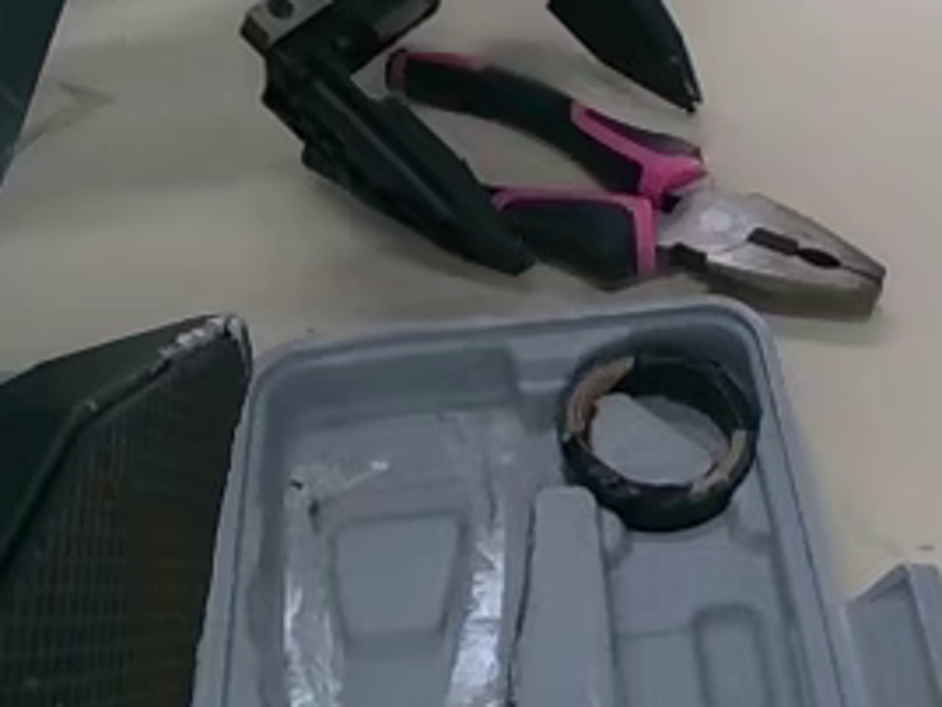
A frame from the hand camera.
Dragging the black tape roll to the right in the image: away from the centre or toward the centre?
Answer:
away from the centre
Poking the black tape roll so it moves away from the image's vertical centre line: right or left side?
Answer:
left
